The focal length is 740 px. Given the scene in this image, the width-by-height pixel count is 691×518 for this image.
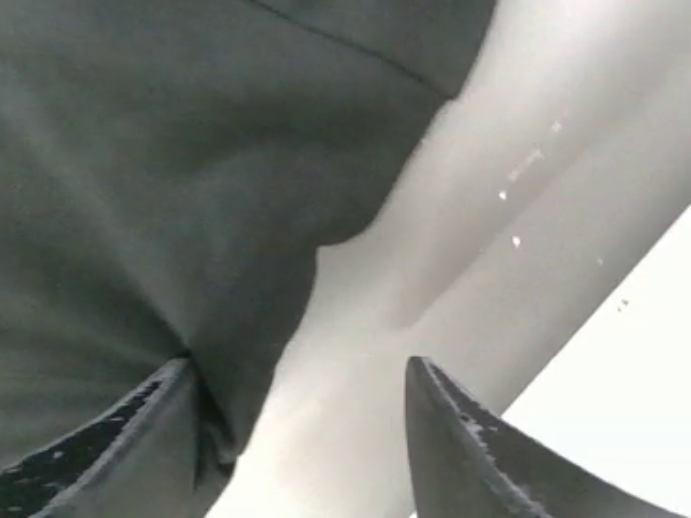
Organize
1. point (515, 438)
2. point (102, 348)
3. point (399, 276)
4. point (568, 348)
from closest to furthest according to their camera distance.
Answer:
point (515, 438)
point (102, 348)
point (399, 276)
point (568, 348)

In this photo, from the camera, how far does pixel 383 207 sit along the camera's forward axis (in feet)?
0.46

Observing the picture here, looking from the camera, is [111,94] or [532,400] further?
[532,400]

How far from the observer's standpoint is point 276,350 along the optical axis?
5.81 inches

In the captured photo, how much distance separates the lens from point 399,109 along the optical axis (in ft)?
0.41

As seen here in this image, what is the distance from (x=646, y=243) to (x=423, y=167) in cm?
6.1

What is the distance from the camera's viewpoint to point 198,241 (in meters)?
0.12

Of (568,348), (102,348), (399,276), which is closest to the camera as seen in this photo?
(102,348)

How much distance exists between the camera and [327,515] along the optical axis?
0.18 m

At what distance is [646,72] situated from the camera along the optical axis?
0.477ft

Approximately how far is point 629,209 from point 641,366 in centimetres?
3.4

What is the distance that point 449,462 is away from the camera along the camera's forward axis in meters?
0.10

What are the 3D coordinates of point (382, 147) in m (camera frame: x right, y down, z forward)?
(0.006, -0.020, 0.130)

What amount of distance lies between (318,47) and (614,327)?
9.7 cm

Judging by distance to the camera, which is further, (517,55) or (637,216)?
(637,216)

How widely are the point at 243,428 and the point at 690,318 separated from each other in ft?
0.32

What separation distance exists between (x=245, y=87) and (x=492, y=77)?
0.155ft

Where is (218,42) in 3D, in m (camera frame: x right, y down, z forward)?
(-0.019, -0.033, 0.112)

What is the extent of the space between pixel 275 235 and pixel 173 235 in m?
0.02

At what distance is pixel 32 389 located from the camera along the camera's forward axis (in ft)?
0.43

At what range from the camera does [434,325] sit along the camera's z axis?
160 mm

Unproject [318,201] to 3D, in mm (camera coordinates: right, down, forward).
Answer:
(-5, -10, 130)
